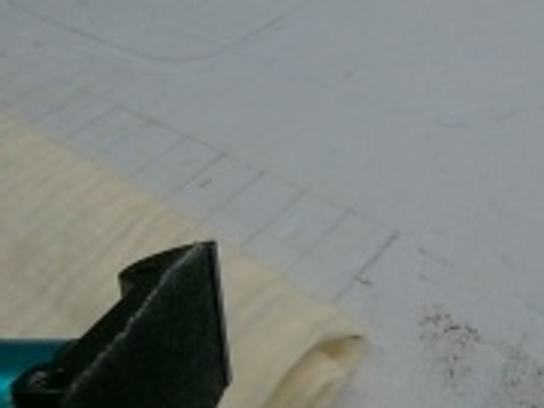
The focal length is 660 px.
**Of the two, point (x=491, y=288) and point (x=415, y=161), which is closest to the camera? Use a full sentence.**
From the camera's viewpoint, the closer of point (x=491, y=288) and point (x=415, y=161) is point (x=491, y=288).

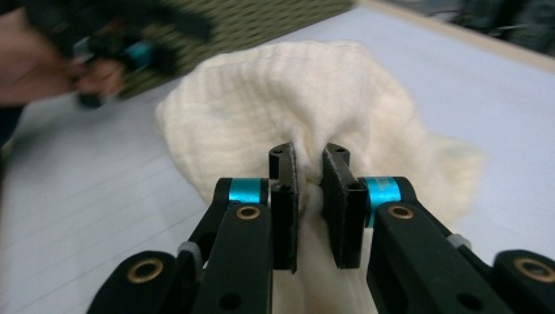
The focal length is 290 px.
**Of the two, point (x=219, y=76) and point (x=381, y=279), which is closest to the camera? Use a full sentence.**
From the camera's viewpoint, the closer of point (x=219, y=76) and point (x=381, y=279) is point (x=381, y=279).

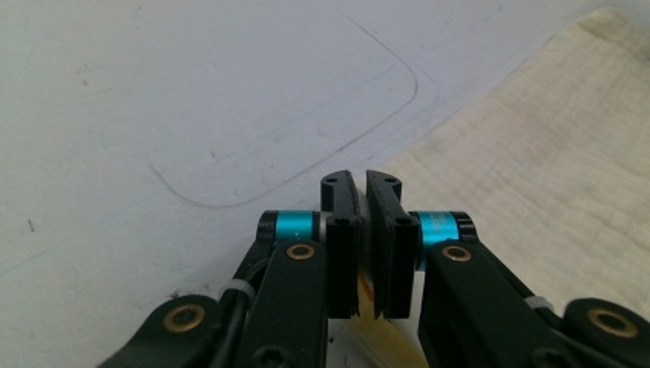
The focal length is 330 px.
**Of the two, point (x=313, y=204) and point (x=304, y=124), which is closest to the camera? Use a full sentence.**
From the camera's viewpoint, the closer of point (x=313, y=204) and point (x=304, y=124) is point (x=313, y=204).

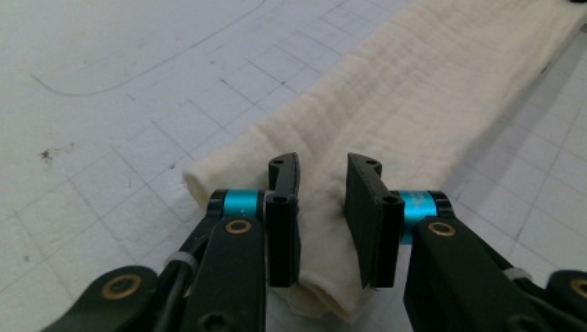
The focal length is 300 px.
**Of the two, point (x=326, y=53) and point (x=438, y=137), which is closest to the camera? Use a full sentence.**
From the camera's viewpoint, the closer of point (x=326, y=53) and point (x=438, y=137) is point (x=438, y=137).

